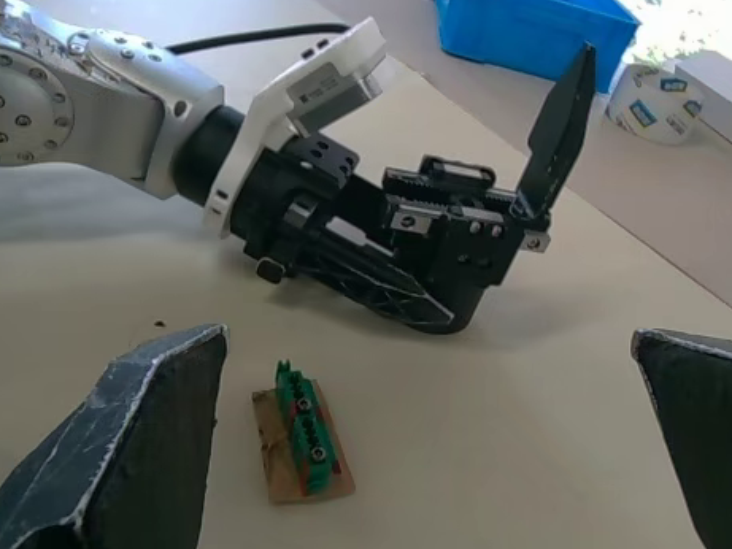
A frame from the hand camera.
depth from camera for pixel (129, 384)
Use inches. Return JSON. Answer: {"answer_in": 2.9}
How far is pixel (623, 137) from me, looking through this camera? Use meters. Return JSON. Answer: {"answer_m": 0.600}
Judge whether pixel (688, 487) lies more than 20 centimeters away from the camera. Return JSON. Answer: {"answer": false}
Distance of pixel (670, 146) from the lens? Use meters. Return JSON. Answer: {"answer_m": 0.610}
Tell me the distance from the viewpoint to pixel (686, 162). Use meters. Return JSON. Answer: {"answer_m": 0.587}
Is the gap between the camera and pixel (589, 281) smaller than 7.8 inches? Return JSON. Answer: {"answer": false}
